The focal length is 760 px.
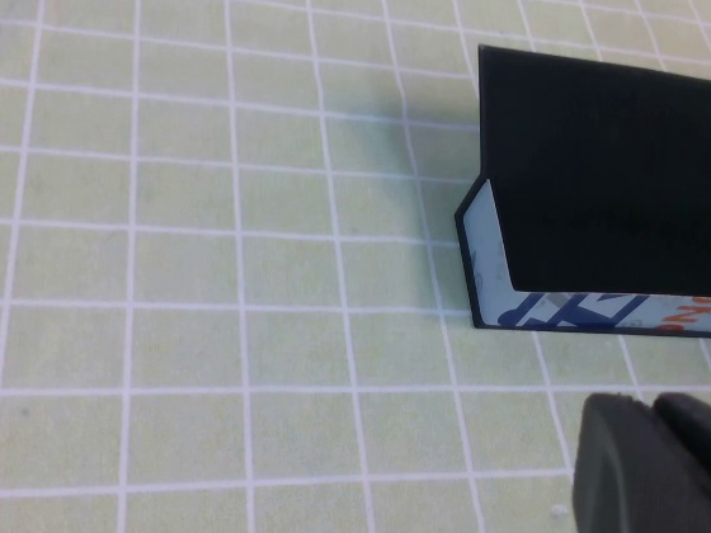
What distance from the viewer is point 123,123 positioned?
0.384 meters

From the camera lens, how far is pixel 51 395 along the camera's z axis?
0.304 meters

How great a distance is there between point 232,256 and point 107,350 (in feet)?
0.238

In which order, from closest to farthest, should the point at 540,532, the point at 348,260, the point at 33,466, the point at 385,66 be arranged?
the point at 33,466 → the point at 540,532 → the point at 348,260 → the point at 385,66

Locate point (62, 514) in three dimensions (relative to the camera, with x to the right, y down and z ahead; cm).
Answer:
(-10.8, 9.2, 28.2)

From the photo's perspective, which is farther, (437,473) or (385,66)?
(385,66)

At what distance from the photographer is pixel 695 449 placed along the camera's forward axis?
93 mm

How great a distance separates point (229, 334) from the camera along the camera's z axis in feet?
1.107

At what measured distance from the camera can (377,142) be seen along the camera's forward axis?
420 millimetres

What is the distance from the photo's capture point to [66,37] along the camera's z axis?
40.4 cm

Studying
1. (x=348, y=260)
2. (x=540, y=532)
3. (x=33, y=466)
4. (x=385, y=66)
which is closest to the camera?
(x=33, y=466)

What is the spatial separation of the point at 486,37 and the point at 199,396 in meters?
0.300

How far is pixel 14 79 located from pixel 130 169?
0.246 ft

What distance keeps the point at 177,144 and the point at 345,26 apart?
0.459ft

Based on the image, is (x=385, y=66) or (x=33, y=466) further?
(x=385, y=66)

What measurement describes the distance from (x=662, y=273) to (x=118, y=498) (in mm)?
258

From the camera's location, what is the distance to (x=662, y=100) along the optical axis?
398mm

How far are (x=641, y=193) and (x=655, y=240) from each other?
0.025 metres

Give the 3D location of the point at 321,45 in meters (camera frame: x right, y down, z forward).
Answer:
(-0.019, -0.128, 0.449)

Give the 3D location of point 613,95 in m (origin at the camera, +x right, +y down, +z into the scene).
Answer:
(0.130, -0.086, 0.392)

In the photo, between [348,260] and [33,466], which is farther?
[348,260]

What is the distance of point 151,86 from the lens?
0.401 meters

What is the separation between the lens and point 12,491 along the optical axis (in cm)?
28.2
